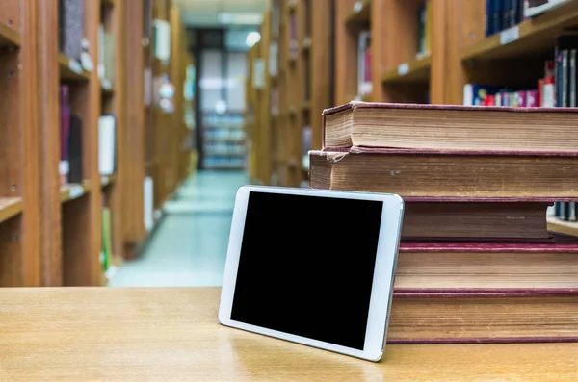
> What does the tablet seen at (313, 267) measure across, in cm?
14 cm.
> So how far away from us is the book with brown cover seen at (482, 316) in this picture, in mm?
970 mm.
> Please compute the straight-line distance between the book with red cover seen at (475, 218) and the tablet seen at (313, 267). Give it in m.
0.17 m.
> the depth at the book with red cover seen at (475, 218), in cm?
102 cm.
